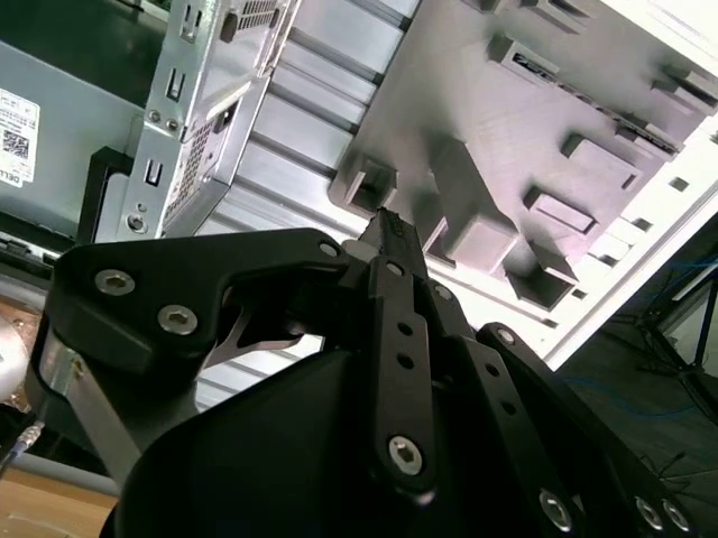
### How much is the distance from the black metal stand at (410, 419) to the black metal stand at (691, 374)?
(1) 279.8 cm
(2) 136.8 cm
2

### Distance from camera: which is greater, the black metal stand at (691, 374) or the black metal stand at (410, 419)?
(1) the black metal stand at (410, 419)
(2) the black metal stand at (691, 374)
2

